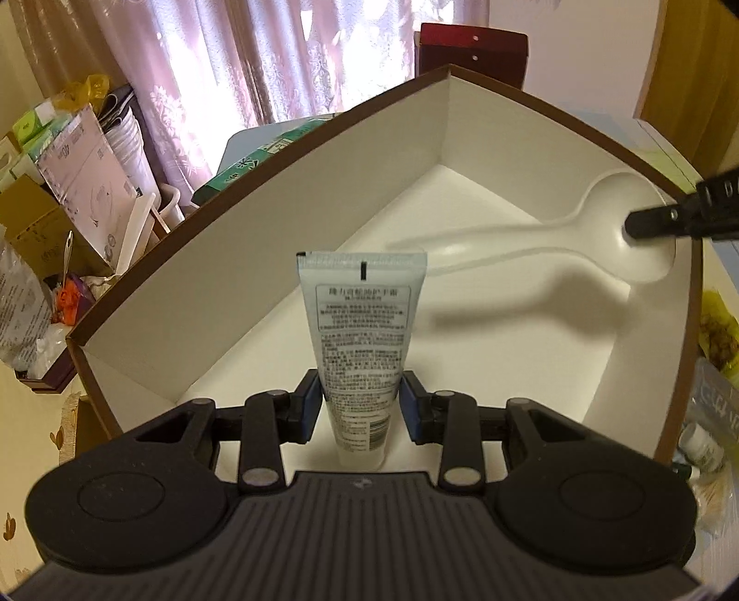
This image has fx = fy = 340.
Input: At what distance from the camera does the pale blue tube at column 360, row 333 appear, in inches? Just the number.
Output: 4.0
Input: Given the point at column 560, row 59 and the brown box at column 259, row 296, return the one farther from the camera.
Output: point at column 560, row 59
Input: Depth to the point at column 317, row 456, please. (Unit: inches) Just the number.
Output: 7.8
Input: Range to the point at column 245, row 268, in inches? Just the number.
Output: 8.0
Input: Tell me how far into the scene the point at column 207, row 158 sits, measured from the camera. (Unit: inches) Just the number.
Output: 50.4
